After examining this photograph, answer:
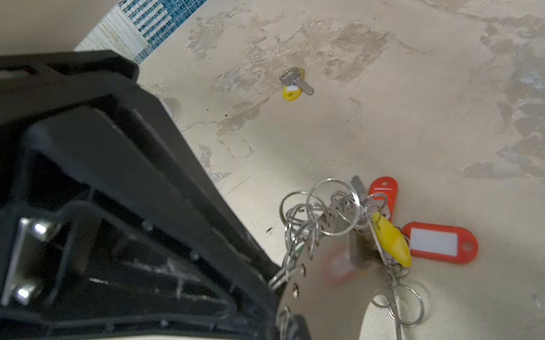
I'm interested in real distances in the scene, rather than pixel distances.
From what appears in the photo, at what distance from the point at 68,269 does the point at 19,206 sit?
2.6 cm

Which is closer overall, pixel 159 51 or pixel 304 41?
pixel 304 41

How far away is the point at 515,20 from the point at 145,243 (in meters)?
0.364

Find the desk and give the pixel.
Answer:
(539, 4)

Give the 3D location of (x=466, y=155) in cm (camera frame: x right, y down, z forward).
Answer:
(14.9, -1.1, 25.9)

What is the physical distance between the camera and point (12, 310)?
0.299 ft

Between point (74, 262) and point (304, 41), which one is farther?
point (304, 41)

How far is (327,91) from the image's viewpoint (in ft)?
1.197

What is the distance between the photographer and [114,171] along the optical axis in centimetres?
8.4

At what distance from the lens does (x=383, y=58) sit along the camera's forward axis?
35.3cm

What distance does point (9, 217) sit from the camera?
3.18 inches

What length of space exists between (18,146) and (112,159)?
0.062 feet

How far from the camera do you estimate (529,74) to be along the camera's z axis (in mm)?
269

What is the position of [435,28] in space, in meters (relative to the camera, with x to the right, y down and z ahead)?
(0.169, -0.138, 0.342)

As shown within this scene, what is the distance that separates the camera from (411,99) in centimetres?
30.9

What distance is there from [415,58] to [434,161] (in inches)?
4.67

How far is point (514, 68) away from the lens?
0.279m

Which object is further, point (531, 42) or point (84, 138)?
point (531, 42)
